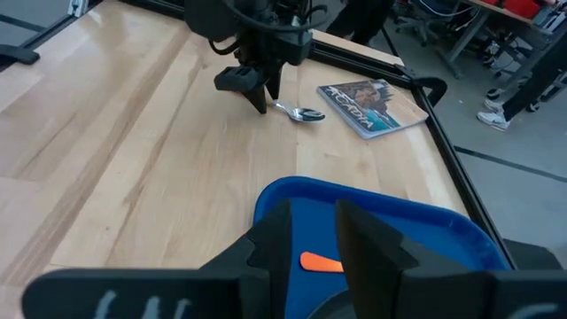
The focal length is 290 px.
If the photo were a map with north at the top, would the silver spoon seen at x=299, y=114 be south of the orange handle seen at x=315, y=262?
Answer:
no
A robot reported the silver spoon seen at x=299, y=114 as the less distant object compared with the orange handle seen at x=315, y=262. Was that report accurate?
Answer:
no
